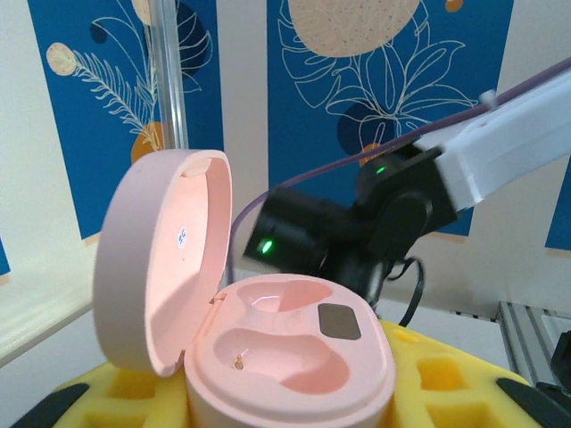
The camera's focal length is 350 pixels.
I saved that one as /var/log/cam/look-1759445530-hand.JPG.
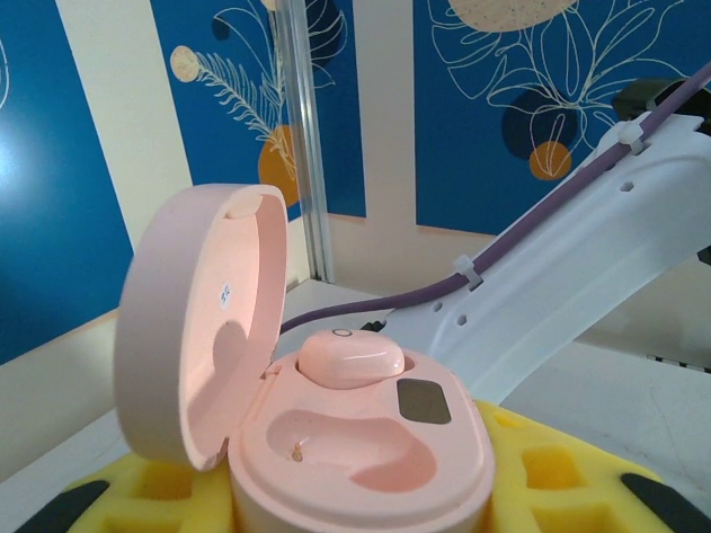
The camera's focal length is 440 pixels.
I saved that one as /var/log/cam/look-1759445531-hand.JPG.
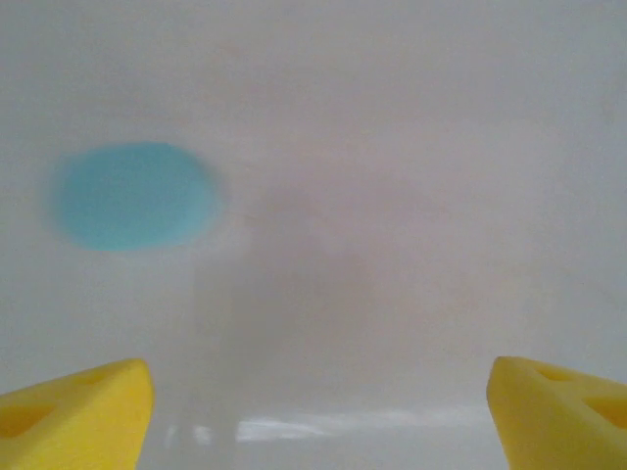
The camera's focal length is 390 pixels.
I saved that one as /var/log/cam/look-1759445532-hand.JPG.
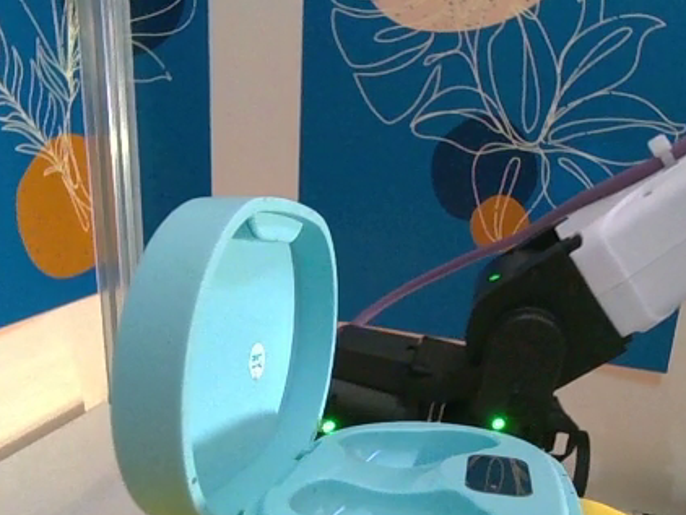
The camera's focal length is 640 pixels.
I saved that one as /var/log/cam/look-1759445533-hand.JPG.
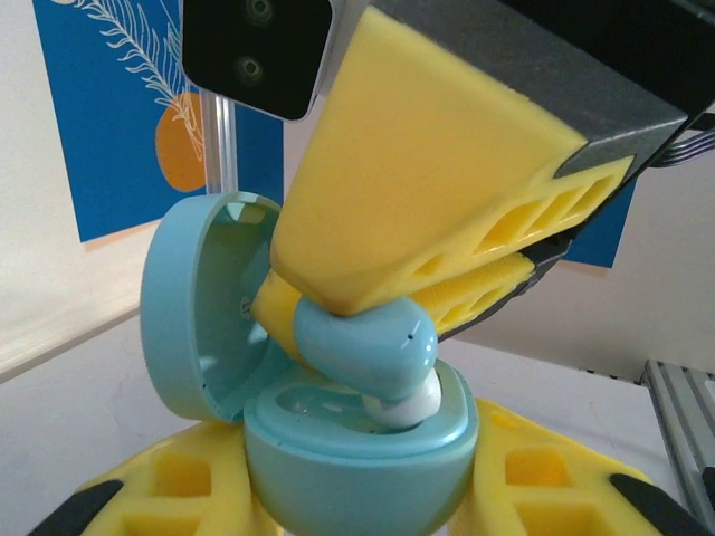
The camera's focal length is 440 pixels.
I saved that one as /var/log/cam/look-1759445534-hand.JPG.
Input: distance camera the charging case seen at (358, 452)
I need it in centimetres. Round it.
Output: The z-distance from the camera to the charging case seen at (358, 452) is 6 cm.
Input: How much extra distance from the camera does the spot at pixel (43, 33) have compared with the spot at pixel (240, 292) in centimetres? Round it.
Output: The depth offset of the spot at pixel (43, 33) relative to the spot at pixel (240, 292) is 41 cm.
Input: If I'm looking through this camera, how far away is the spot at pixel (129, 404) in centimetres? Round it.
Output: The spot at pixel (129, 404) sits 48 cm from the camera.
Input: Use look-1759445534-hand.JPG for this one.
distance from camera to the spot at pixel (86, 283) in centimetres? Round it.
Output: Along the camera's viewing axis, the spot at pixel (86, 283) is 60 cm out.
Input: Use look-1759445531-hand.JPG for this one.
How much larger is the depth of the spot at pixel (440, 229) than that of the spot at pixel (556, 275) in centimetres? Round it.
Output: Along the optical axis, the spot at pixel (440, 229) is offset behind the spot at pixel (556, 275) by 63 cm.
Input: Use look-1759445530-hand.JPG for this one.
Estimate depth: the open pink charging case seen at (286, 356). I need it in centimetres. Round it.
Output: From where the picture was taken, the open pink charging case seen at (286, 356) is about 7 cm away.
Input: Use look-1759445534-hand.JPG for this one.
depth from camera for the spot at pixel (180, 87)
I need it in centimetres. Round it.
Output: The range from the camera to the spot at pixel (180, 87) is 69 cm.
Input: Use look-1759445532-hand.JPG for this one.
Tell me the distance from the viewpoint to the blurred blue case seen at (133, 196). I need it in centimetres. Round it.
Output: In camera coordinates, the blurred blue case seen at (133, 196) has a depth of 17 cm.
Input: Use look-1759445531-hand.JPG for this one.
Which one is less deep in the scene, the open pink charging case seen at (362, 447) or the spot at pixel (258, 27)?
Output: Of the open pink charging case seen at (362, 447) and the spot at pixel (258, 27), nearest the camera position is the open pink charging case seen at (362, 447).
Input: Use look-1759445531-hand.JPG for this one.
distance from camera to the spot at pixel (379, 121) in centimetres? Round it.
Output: By my estimate, the spot at pixel (379, 121) is 81 cm from the camera.
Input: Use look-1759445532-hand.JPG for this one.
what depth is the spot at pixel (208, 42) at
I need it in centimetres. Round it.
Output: In camera coordinates, the spot at pixel (208, 42) has a depth of 17 cm.
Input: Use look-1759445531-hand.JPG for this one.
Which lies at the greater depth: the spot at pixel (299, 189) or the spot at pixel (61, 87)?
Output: As for the spot at pixel (299, 189) and the spot at pixel (61, 87), the farther away is the spot at pixel (299, 189).
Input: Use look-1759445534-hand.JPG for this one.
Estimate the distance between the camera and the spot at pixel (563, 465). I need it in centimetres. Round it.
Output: The distance between the lens and the spot at pixel (563, 465) is 6 cm.
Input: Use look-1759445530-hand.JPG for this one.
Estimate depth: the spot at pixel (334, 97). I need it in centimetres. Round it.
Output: The estimated depth of the spot at pixel (334, 97) from the camera is 68 cm.
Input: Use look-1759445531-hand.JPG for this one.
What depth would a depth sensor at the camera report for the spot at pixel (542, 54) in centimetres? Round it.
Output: The spot at pixel (542, 54) has a depth from the camera of 63 cm.
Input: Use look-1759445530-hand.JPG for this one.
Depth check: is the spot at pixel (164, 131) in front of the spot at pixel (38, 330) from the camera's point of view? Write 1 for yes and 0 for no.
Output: 0
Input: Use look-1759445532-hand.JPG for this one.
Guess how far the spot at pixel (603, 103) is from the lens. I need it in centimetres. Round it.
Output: The spot at pixel (603, 103) lies at roughly 19 cm from the camera.
